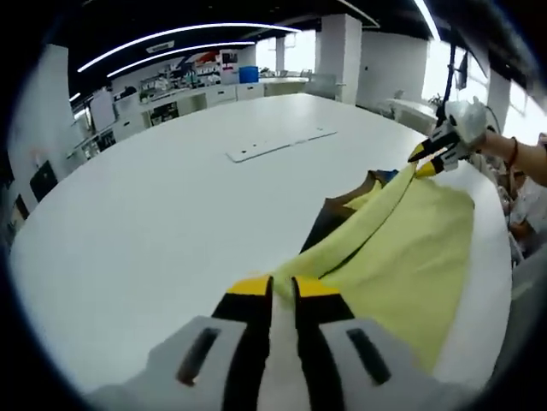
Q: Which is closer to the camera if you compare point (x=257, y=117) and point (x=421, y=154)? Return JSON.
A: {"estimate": "point (x=421, y=154)"}
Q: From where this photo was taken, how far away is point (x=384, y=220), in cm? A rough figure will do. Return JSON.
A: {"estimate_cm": 21}
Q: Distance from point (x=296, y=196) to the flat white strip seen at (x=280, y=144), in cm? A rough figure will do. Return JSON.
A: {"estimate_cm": 17}
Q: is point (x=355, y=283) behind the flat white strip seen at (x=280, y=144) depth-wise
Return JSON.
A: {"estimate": false}
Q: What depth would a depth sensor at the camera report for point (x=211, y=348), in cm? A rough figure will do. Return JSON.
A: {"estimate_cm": 5}
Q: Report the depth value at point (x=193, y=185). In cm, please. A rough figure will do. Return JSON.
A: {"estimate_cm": 28}
